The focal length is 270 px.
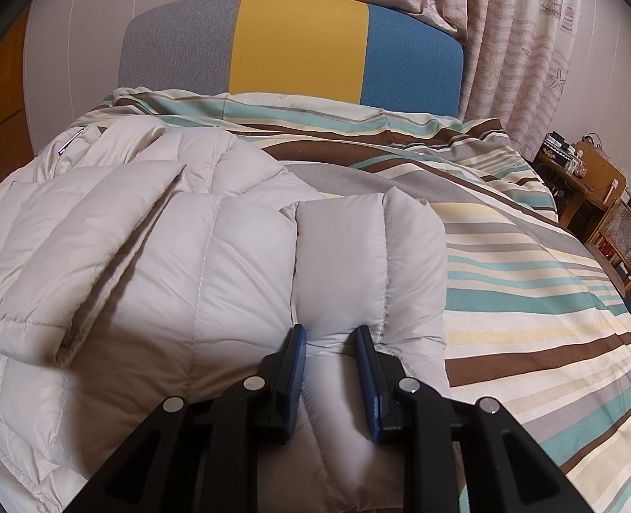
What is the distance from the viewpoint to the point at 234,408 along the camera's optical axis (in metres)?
0.065

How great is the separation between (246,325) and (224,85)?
745mm

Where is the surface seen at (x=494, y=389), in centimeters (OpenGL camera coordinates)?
(10.2, -7.5, -11.4)

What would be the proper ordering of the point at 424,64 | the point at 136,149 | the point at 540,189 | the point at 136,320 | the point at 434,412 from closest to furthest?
the point at 434,412 < the point at 136,320 < the point at 136,149 < the point at 540,189 < the point at 424,64

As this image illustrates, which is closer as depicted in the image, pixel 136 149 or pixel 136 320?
pixel 136 320

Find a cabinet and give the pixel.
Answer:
(597, 171)

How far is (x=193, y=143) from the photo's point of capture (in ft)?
0.557

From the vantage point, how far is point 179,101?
0.552 m

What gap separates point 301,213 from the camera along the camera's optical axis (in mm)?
138

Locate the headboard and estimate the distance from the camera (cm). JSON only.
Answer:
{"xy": [298, 49], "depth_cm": 58.6}

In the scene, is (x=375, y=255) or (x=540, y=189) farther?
(x=540, y=189)

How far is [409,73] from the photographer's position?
0.669 metres

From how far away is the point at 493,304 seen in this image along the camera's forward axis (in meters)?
0.160

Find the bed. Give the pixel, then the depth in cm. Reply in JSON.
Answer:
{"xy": [524, 292], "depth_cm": 17.2}

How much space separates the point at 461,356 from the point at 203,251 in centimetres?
14.8

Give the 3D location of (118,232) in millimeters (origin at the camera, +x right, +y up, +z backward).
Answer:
(-75, 10, -81)

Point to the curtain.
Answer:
[524,45]

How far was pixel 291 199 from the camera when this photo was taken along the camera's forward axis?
0.160 metres

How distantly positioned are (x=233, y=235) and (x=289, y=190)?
2.35 inches

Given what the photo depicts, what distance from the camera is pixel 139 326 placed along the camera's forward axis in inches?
3.60

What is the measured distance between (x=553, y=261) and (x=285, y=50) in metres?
0.771
